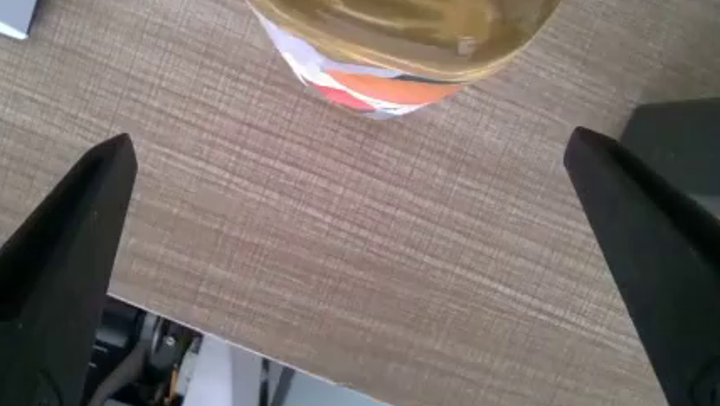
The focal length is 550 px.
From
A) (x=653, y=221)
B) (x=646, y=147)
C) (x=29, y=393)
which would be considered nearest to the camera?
(x=29, y=393)

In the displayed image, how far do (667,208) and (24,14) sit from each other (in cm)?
22.5

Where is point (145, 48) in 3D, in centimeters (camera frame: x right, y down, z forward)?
(-8.9, -6.4, 21.9)

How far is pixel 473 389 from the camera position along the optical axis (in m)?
0.243

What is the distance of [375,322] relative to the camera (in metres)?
0.237

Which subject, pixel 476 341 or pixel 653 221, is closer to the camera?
pixel 653 221

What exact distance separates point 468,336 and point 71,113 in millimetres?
191

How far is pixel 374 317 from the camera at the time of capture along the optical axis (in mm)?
237

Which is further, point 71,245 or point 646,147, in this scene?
point 646,147

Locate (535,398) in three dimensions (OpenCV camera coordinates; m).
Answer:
(0.073, 0.082, 0.245)

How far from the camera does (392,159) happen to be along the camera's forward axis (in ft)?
0.755

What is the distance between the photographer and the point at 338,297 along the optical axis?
0.772 ft

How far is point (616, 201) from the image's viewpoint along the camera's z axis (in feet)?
0.364

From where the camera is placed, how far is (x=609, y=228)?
0.377 feet

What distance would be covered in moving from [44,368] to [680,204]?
104mm

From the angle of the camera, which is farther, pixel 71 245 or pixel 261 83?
pixel 261 83

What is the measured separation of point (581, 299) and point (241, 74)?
169mm

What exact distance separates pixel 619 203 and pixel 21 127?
0.224 m

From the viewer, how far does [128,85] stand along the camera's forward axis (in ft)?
0.723

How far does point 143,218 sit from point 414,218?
0.114 metres

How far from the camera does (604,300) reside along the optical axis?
0.242 metres

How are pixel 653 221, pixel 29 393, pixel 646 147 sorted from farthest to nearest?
pixel 646 147 → pixel 653 221 → pixel 29 393

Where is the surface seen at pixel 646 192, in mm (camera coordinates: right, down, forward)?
(50, -2, 103)
